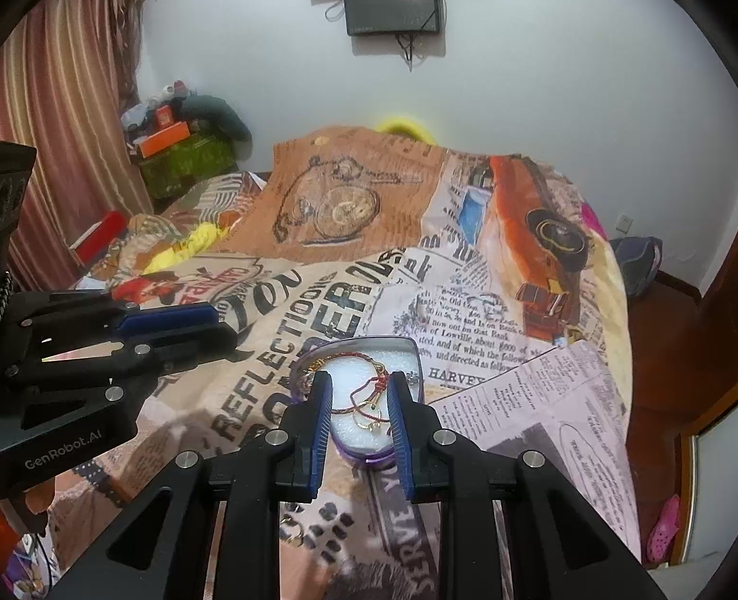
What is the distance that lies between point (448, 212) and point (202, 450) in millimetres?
483

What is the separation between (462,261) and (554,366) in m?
0.20

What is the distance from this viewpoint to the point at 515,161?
0.59m

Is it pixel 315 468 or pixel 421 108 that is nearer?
pixel 315 468

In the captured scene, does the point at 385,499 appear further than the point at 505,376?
No

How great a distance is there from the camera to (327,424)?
9.5 centimetres

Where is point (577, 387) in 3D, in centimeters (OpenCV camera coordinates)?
(18.3, 7.4, 20.3)

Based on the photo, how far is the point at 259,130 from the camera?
138.8 cm

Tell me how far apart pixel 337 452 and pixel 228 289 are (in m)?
0.25

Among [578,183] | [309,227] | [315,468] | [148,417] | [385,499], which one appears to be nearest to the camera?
[315,468]

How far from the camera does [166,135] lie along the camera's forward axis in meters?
1.03

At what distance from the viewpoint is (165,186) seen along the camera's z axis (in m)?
1.27

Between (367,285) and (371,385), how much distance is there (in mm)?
113

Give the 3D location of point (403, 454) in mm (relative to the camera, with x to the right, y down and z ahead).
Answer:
(10, 44, 76)

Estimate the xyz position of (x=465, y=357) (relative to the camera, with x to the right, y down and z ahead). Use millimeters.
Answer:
(83, 49, 241)

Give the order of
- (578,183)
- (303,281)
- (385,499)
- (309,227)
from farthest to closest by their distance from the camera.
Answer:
(578,183) > (309,227) > (303,281) > (385,499)

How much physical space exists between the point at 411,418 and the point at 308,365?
0.15 metres

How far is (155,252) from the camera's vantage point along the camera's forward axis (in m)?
0.69

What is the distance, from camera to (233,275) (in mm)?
425

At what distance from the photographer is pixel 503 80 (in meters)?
0.87

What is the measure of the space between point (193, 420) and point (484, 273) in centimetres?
37.7

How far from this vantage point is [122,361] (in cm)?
7.9
